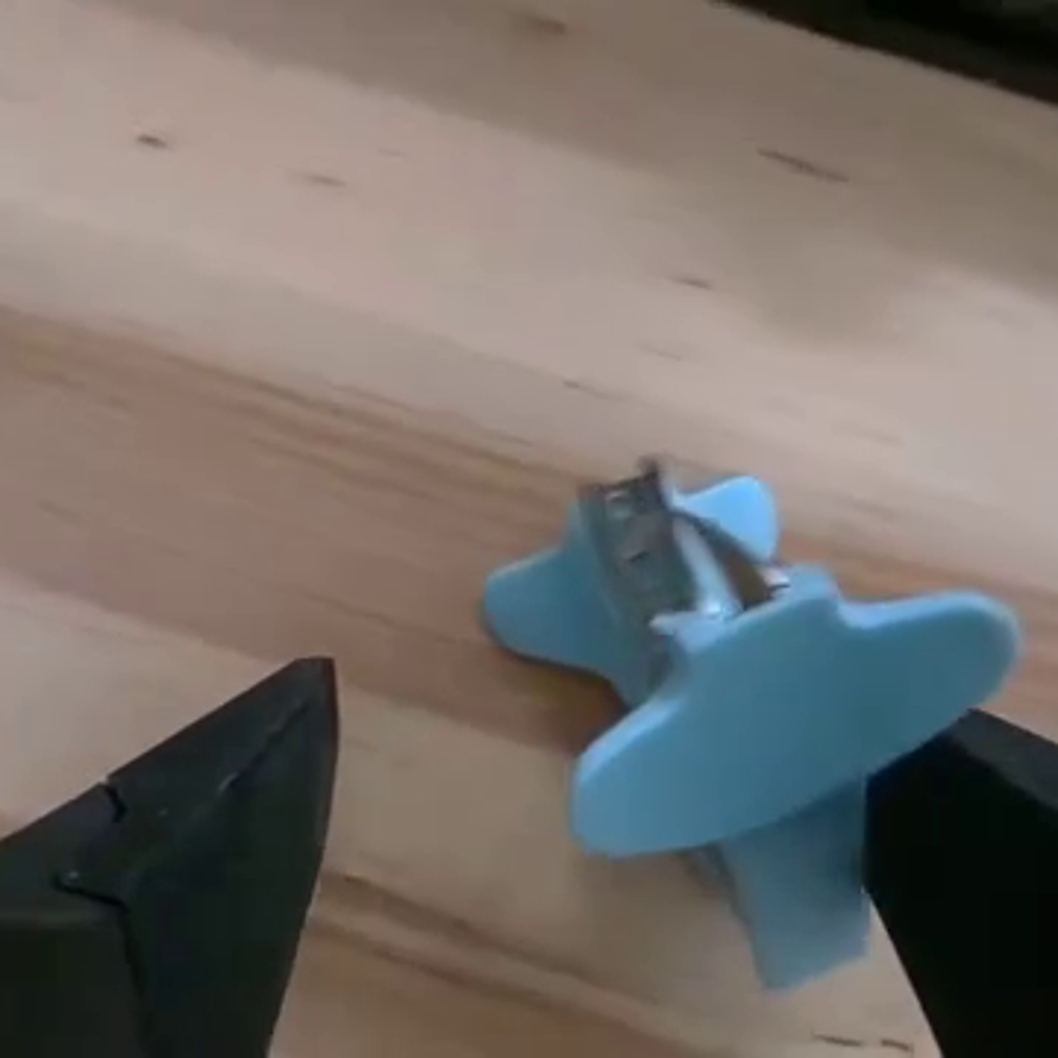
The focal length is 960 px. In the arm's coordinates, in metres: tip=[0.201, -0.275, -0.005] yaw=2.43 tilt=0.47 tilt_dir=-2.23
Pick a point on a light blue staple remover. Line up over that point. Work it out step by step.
Light blue staple remover: pixel (789, 686)
Going straight down, the gripper lands at: (598, 691)
Gap right in the picture ~ 0.014 m
Gap up in the picture ~ 0.003 m
Picture right, in the arm's axes = (cos(yaw), sin(yaw)) = (cos(2.43), sin(2.43)) = (-0.757, 0.653)
Picture up, in the arm's axes = (-sin(yaw), cos(yaw)) = (-0.653, -0.757)
Move = gap right * picture right + gap up * picture up = 0.014 * (-0.757, 0.653) + 0.003 * (-0.653, -0.757) = (-0.013, 0.007) m
New position = tip + move = (0.201, -0.275) + (-0.013, 0.007) = (0.188, -0.268) m
Distance to move = sqrt((-0.013)**2 + 0.007**2) = 0.015 m
Already lined up (within 0.02 m)? 0.015 < 0.02, so yes
